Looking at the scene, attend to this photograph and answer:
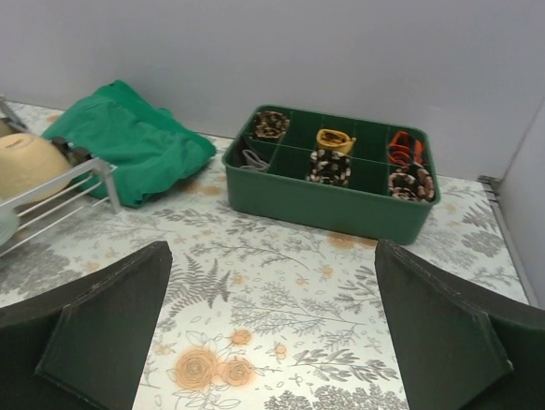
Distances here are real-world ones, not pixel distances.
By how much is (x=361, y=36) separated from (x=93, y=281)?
2.044 feet

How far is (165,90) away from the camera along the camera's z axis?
0.752 m

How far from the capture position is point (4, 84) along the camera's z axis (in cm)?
84.2

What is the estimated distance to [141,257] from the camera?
4.71 inches

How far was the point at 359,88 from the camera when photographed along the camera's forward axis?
66.0 cm

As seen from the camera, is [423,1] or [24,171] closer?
[24,171]

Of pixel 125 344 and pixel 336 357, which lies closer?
pixel 125 344

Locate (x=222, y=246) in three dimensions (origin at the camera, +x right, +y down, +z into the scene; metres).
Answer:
(-0.069, 0.057, 0.504)

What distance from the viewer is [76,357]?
0.262 feet

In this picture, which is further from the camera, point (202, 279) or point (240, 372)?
point (202, 279)

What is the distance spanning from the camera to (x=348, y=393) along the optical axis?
1.174 feet

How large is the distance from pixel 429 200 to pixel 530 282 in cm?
20.2

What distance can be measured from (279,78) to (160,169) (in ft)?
0.960

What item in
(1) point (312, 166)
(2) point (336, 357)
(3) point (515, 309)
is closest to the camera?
(3) point (515, 309)

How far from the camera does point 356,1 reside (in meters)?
0.579

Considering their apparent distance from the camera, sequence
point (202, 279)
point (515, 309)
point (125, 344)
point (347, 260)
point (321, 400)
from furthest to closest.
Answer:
point (347, 260) → point (202, 279) → point (321, 400) → point (125, 344) → point (515, 309)

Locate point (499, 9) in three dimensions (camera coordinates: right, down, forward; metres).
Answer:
(0.341, -0.292, 0.539)

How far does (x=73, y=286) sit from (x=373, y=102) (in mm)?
655

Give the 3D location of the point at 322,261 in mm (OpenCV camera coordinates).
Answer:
(66, 76, 493)

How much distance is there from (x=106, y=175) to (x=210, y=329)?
257mm

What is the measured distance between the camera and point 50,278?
443 millimetres

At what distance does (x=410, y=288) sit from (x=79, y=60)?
84.9 centimetres

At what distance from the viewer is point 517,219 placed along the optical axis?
1.966 feet
